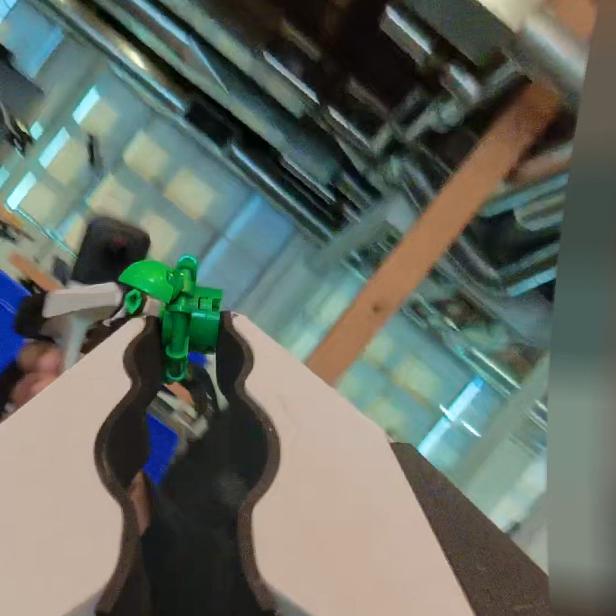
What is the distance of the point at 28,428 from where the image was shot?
8.9cm

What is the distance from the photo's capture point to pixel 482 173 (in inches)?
129.88

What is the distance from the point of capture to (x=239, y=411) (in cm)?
10.4

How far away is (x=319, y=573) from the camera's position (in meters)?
0.072

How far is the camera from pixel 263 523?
7.8 cm

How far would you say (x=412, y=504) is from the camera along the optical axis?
0.085 m

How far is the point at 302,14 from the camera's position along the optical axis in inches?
182.59
